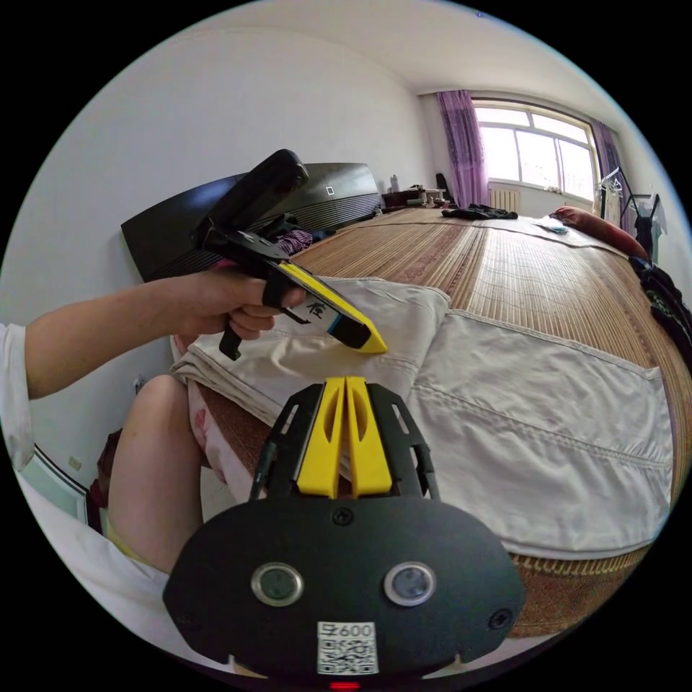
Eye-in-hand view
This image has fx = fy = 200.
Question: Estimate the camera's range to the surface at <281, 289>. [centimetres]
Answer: 15 cm.

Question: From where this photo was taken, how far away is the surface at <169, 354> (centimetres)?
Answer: 106 cm.

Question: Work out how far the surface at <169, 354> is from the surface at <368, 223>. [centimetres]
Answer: 162 cm.

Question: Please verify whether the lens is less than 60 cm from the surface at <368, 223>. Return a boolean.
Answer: False

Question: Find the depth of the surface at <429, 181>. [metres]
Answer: 2.59 m.

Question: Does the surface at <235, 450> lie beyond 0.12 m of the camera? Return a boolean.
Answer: True

